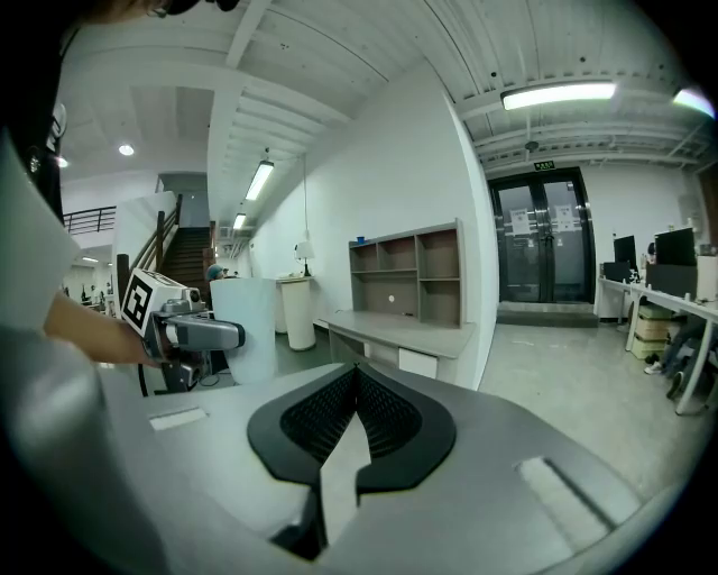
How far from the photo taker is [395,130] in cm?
108.4

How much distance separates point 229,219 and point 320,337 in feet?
14.698

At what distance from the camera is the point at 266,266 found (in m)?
3.824

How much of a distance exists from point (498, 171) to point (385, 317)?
10.995 ft

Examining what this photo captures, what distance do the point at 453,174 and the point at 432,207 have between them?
9.80 inches

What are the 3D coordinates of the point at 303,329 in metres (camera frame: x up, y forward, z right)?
(-0.478, 1.691, -0.591)

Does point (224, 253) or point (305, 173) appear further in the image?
point (224, 253)

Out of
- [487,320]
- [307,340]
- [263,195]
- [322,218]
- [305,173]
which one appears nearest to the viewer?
[487,320]

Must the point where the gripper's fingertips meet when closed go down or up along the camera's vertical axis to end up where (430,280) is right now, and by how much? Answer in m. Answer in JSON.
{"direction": "up", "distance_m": 0.075}

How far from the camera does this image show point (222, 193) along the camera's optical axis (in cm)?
261.4

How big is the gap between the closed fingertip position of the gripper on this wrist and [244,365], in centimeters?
14.4

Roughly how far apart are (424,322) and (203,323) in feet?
3.536

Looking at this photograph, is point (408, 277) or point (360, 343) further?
point (360, 343)

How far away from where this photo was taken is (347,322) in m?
1.150

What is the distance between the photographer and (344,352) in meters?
1.368

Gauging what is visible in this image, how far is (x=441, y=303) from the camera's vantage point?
3.421 feet

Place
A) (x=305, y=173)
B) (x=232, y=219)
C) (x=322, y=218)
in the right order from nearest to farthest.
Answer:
(x=322, y=218), (x=305, y=173), (x=232, y=219)

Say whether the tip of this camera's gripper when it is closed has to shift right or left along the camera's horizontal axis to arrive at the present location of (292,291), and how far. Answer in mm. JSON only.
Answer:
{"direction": "left", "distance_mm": 675}

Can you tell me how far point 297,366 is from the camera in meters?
1.400

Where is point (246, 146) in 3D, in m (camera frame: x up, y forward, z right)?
(1.866, 1.666, -1.545)

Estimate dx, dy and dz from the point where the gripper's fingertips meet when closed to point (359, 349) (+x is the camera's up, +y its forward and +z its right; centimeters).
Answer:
(-54.2, 136.5, 0.3)

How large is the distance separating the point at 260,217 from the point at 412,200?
418.6cm

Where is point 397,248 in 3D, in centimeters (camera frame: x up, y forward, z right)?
(26.2, 123.4, 28.1)

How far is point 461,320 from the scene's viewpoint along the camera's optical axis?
84.2 cm

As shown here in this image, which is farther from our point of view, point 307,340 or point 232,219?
point 232,219

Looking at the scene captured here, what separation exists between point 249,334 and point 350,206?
1604 mm

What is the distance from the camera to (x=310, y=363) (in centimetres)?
146.1
